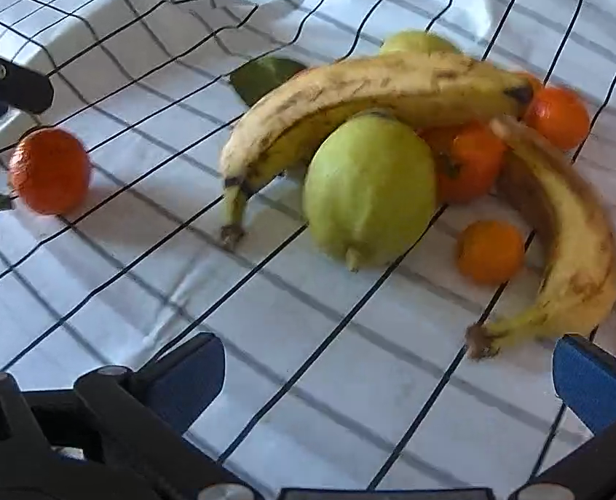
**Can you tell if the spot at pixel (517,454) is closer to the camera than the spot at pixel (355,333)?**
yes

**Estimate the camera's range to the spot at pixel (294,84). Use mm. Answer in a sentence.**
The camera sees the spot at pixel (294,84) at a depth of 252 millimeters.

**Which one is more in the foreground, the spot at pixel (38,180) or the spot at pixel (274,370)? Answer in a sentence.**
From the camera's viewpoint, the closer of the spot at pixel (38,180) and the spot at pixel (274,370) is the spot at pixel (274,370).

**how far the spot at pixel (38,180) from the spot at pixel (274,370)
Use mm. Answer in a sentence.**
Between the spot at pixel (38,180) and the spot at pixel (274,370), the distance is 143 millimeters.

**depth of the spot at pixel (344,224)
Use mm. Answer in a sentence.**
Looking through the camera, the spot at pixel (344,224) is about 212 millimeters away.

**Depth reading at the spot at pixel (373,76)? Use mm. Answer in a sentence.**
The distance between the camera and the spot at pixel (373,76) comes out to 236 millimeters.

